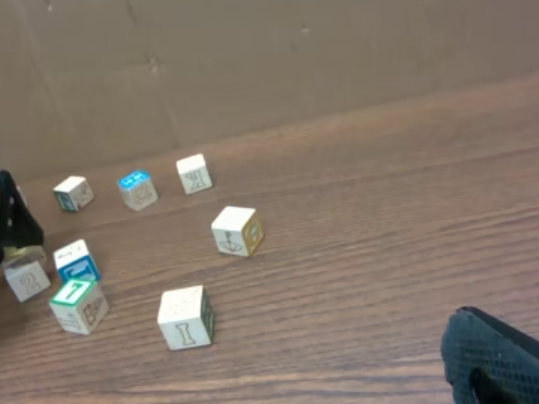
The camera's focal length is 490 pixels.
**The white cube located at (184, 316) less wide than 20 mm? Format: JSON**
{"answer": false}

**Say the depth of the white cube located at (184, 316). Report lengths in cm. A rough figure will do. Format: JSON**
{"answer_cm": 33}

